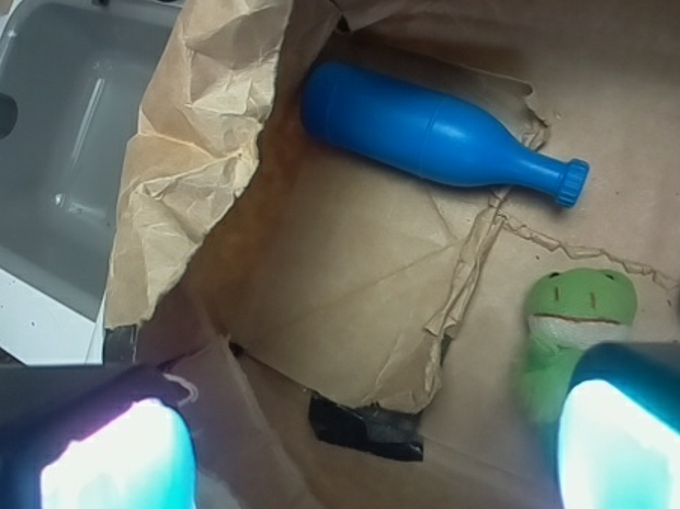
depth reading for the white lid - No white lid in this image
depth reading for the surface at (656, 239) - 18.4 cm
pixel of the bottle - (428, 139)
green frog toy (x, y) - (571, 320)
